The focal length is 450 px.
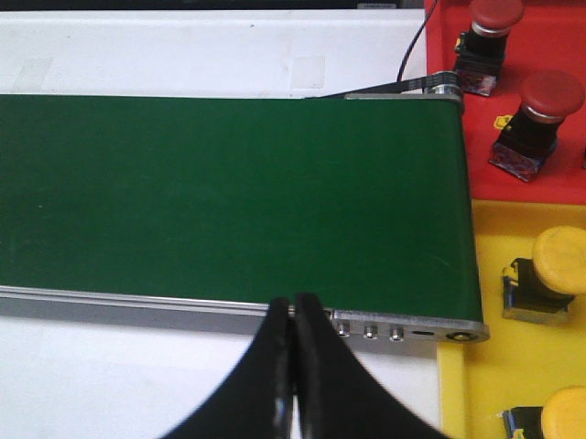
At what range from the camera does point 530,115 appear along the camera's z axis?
0.295m

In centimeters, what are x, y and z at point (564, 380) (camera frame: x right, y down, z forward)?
(16.7, 10.4, 27.6)

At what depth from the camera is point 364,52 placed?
1.416 ft

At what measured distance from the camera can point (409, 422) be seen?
0.063 meters

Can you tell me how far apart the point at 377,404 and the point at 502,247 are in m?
0.286

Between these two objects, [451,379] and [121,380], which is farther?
[121,380]

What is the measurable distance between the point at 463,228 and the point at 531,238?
0.095 m

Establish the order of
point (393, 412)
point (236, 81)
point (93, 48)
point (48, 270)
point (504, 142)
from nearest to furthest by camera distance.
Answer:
point (393, 412), point (48, 270), point (504, 142), point (236, 81), point (93, 48)

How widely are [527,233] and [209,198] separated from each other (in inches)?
8.73

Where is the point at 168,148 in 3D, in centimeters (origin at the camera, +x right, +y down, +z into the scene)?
(-8.2, -4.1, 30.5)

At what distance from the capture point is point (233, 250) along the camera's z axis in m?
0.264

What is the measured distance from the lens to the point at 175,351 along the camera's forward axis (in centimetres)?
31.0

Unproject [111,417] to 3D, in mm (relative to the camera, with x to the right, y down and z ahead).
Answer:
(-115, 134, 293)

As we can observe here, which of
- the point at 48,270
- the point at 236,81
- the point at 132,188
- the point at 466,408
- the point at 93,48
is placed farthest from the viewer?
the point at 93,48

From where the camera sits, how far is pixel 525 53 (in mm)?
410

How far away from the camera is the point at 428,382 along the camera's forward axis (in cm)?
28.6

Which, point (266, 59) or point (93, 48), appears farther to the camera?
point (93, 48)

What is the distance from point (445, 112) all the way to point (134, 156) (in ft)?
0.686

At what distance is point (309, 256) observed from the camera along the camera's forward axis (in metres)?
0.258

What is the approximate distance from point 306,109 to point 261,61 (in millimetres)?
153

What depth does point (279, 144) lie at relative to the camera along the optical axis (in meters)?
0.298

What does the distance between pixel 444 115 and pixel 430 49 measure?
112mm
